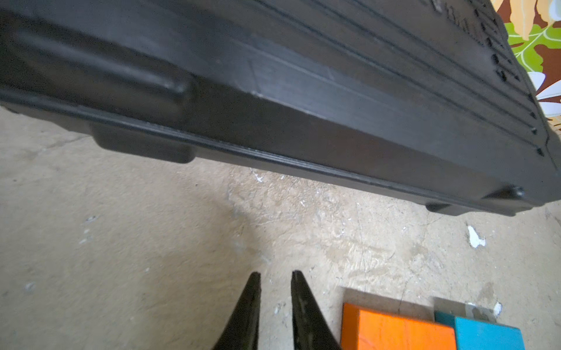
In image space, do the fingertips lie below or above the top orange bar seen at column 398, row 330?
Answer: The fingertips appear above the top orange bar seen at column 398, row 330 in the image.
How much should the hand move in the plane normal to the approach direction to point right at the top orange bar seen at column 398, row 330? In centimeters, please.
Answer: Go 7.5cm right and 5.2cm down.
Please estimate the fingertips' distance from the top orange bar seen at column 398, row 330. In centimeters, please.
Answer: It measures 9.1cm.
